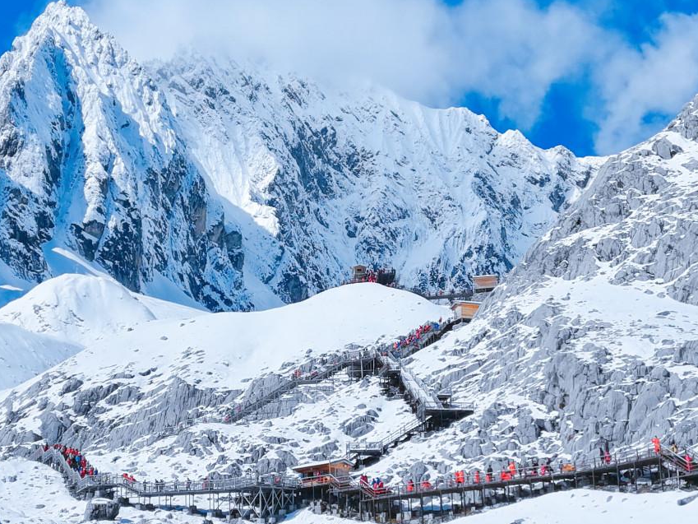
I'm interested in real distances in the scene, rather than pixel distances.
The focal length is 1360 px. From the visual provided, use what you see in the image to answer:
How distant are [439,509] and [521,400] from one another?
11409mm

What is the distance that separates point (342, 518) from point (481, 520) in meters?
9.81

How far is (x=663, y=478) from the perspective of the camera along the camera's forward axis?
218ft

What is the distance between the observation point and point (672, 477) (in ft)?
216

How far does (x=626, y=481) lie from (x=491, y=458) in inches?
381

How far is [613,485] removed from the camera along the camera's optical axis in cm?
6714

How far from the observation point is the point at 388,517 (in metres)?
71.3

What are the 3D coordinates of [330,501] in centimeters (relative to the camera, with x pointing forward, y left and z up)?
(7506, 100, -1328)

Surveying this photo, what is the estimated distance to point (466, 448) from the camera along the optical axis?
251 feet

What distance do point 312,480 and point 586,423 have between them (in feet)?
50.8

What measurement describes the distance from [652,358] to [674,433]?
300 inches

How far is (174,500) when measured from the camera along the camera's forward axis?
78.4 meters

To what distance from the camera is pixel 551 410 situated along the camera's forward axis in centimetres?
7743

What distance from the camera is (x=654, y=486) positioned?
64.8 m

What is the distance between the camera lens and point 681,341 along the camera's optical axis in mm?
78384

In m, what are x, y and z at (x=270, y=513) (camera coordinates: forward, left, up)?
(75.62, 4.42, -14.08)

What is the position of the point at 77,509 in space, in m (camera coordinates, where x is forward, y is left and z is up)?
(72.70, 14.64, -13.36)

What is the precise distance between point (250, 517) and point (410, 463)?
9.52 meters
